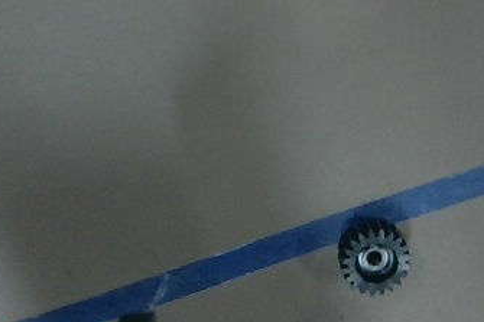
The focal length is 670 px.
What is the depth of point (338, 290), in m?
0.218
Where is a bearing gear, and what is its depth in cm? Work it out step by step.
Position in the image: (374, 254)
Opposite edges: (338, 257), (409, 257)
Size in pixels = 409 - 338 = 71 px
Real size ≈ 2.2 cm
Depth = focal length * real size / size in pixels = 670 * 2.2 / 71 = 20.8 cm
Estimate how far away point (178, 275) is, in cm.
21.2
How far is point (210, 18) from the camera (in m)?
0.197
